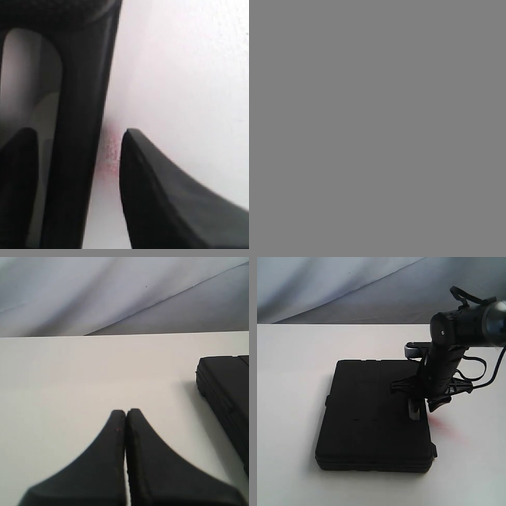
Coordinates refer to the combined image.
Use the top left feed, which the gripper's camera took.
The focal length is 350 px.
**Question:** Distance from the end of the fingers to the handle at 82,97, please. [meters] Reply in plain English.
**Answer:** The straight-line distance between the gripper tips and the handle at 82,97 is 0.035 m.

